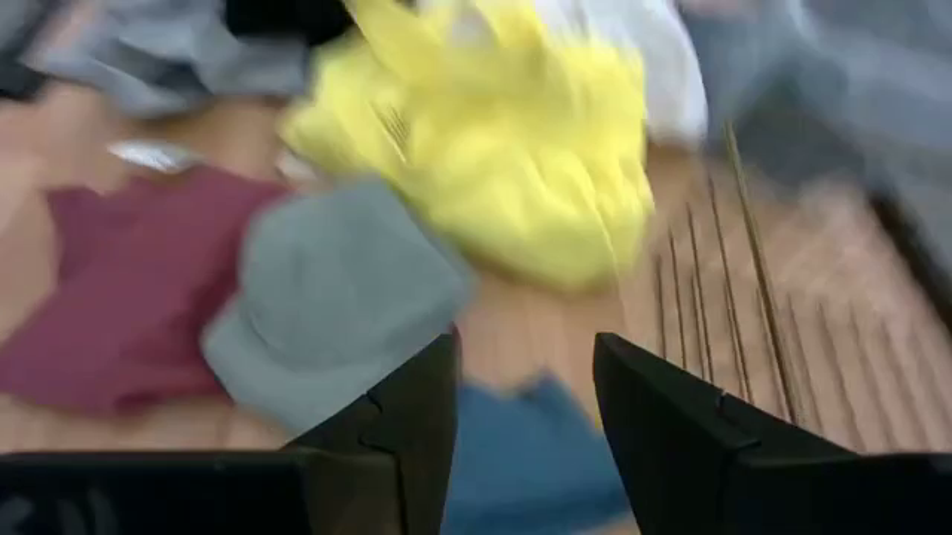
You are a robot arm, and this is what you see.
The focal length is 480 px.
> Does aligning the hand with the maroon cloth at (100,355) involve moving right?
No
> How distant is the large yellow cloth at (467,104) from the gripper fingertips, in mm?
221 mm
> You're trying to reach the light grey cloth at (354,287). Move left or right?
Left
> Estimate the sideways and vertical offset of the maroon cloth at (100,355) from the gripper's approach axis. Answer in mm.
Left 178 mm, down 54 mm
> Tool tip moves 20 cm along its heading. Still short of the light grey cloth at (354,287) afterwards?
No
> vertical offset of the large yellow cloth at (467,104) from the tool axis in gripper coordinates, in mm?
Up 47 mm
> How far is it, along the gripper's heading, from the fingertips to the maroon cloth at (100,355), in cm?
8.8 cm
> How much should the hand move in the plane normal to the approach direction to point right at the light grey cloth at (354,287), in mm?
Left 74 mm, down 39 mm
